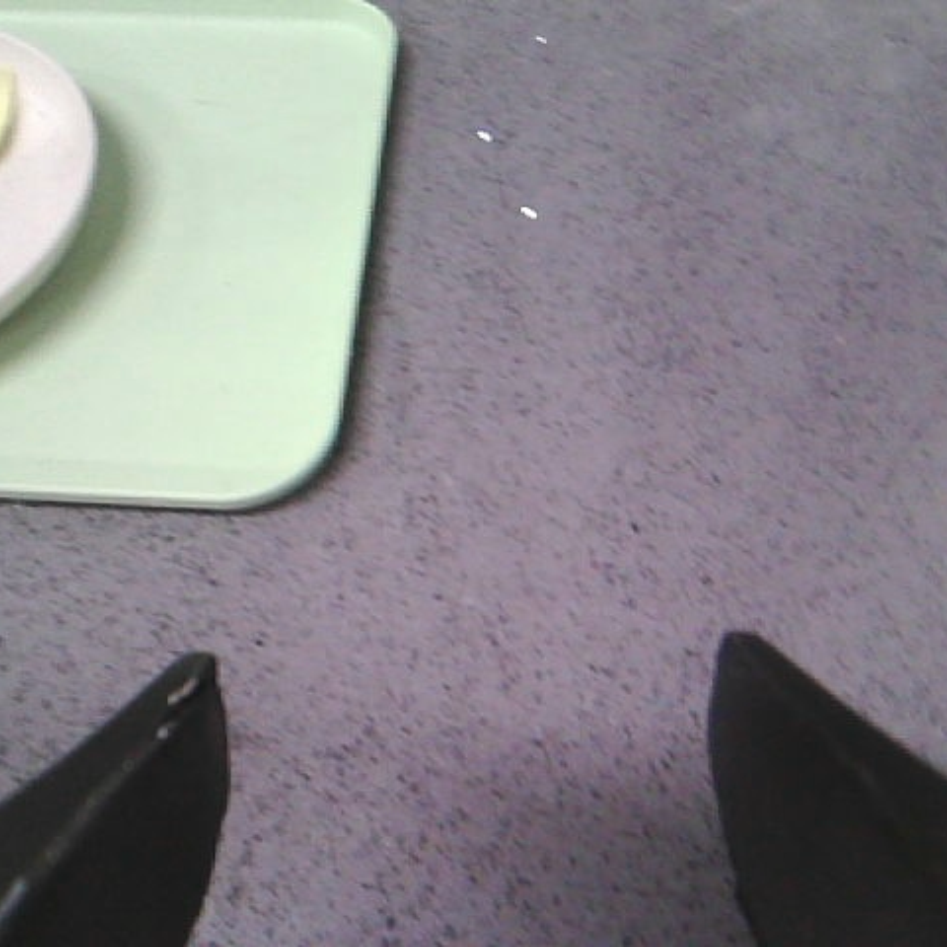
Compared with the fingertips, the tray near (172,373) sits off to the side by 10.7 centimetres to the left.
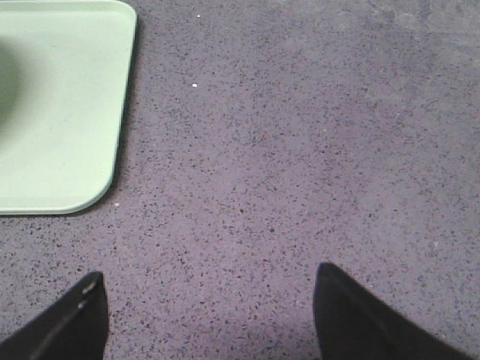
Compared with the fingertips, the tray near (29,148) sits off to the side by 15.2 centimetres to the left.
